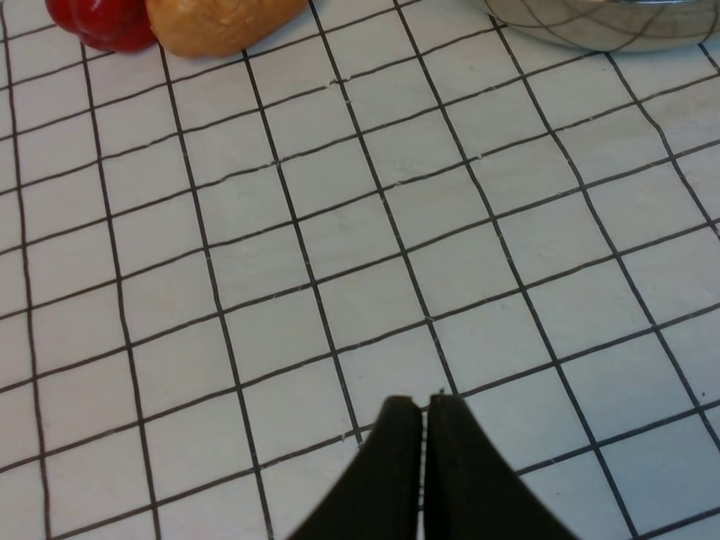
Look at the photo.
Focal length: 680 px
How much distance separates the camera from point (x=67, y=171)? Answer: ~387 millimeters
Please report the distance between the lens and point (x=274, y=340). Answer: ~325 millimeters
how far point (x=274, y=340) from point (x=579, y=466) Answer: ~148 millimeters
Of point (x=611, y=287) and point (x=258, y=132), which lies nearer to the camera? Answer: point (x=611, y=287)
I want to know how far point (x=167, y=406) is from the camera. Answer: ~321 millimeters
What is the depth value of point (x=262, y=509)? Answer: ~294 millimeters
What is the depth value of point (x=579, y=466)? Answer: ~278 millimeters
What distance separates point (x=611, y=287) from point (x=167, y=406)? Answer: ~213 millimeters
